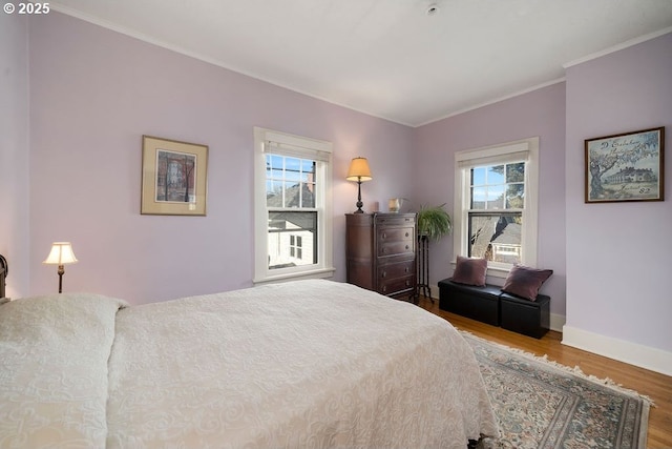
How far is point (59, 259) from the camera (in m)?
1.771
